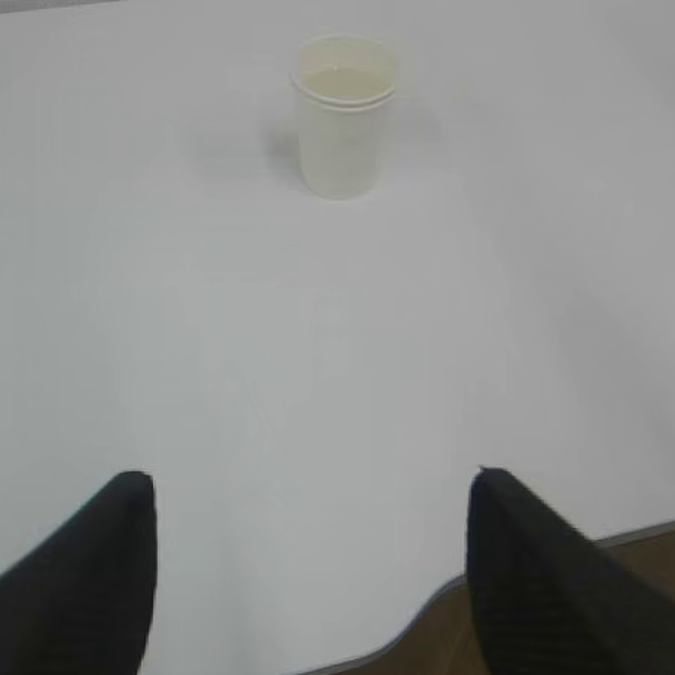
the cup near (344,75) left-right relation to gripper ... Right.
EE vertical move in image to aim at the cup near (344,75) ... Up.
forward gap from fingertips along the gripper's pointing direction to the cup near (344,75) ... 16.6 in.
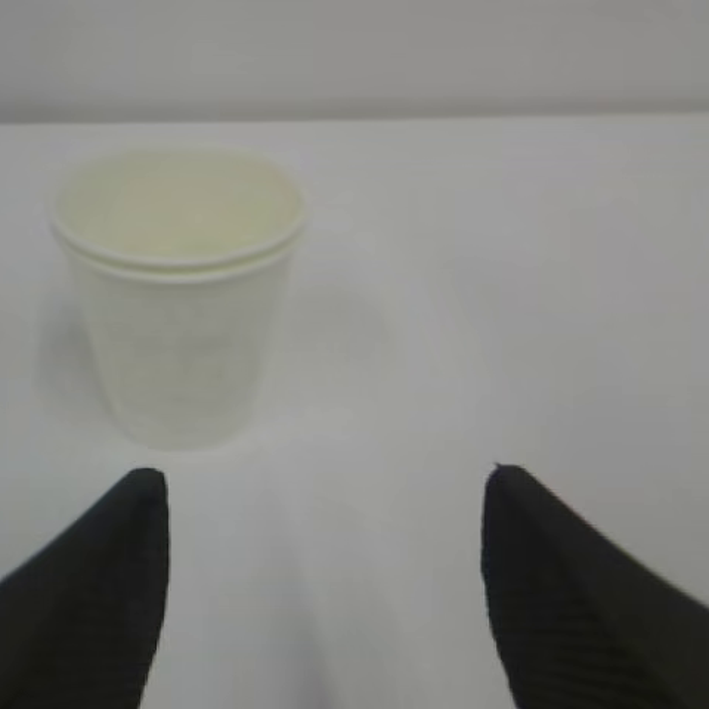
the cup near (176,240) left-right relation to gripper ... Left.
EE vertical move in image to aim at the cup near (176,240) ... Up.
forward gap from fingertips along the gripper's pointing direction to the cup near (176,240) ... 5.6 in.
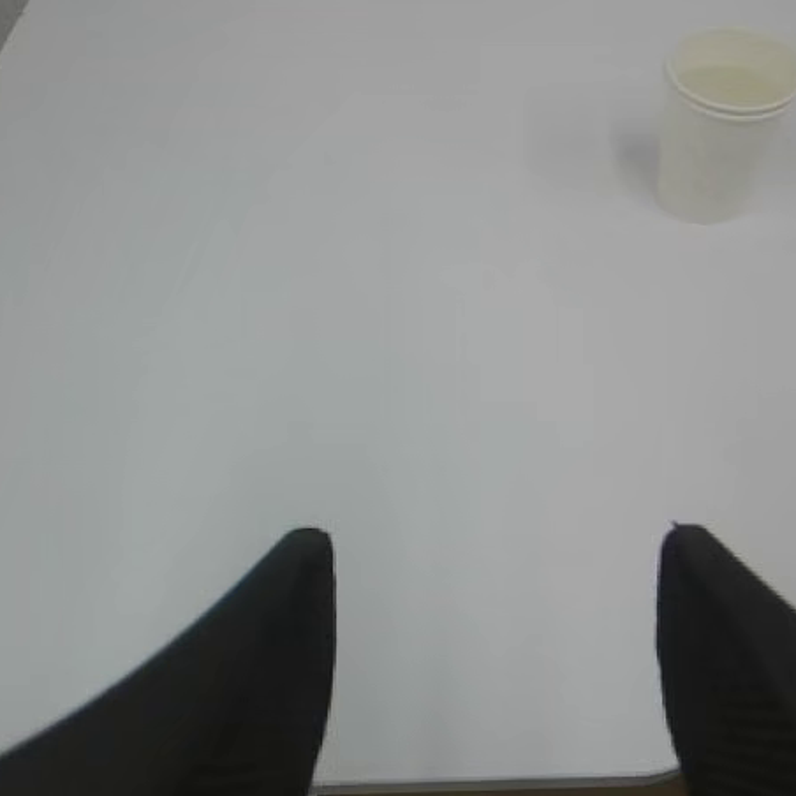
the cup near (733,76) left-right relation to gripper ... Right.
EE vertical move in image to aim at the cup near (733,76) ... Up.
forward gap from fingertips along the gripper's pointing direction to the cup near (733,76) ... 15.9 in.
